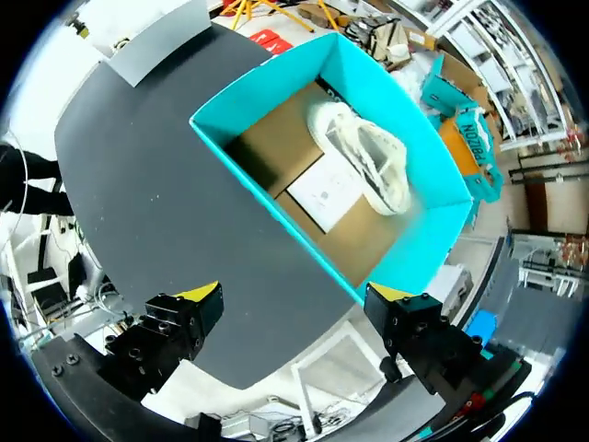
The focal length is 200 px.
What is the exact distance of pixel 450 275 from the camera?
3.142 ft

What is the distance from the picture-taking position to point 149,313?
61 mm

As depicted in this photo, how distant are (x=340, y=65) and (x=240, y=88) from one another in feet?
0.67

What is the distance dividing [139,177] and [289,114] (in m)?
0.35

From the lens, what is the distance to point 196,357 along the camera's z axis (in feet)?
1.10

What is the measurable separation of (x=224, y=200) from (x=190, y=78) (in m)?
0.32

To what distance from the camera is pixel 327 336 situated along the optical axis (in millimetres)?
1237

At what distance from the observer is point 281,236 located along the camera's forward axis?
0.36 meters

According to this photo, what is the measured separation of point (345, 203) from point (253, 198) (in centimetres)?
17.9

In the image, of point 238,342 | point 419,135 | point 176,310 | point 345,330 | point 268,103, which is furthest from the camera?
point 345,330

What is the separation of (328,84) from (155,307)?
0.45m

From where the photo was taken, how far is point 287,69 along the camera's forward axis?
24.4 centimetres

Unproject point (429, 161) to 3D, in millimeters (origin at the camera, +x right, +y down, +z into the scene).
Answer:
(250, -105, 287)

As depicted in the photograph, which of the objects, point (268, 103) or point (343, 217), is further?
point (343, 217)

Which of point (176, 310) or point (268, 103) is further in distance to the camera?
point (268, 103)

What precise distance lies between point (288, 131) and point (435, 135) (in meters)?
0.27

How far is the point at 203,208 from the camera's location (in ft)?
1.11

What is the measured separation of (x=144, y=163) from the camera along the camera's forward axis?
31.4 cm

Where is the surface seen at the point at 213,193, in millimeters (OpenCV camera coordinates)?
(-152, -45, 341)

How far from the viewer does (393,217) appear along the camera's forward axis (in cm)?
39.1

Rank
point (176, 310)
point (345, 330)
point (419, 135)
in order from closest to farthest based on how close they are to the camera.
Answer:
point (176, 310), point (419, 135), point (345, 330)

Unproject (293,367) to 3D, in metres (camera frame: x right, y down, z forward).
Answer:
(-0.009, 1.087, 1.106)
